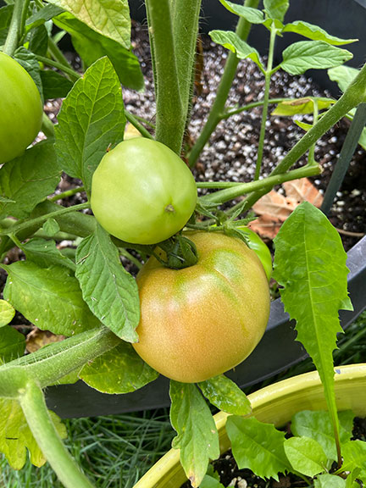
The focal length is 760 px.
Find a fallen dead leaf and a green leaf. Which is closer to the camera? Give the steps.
Fallen dead leaf: at (282, 206), depth ≈ 68.4 cm
Green leaf: at (313, 286), depth ≈ 46.1 cm
Compare the depths: 46.1 < 68.4
Closer to the camera: green leaf
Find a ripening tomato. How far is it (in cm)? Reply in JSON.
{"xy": [202, 310], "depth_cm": 39.9}
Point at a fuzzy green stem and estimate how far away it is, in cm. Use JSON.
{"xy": [266, 102], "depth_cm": 52.2}
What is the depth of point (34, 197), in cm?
43.4
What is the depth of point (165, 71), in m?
0.371
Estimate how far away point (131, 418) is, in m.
0.643
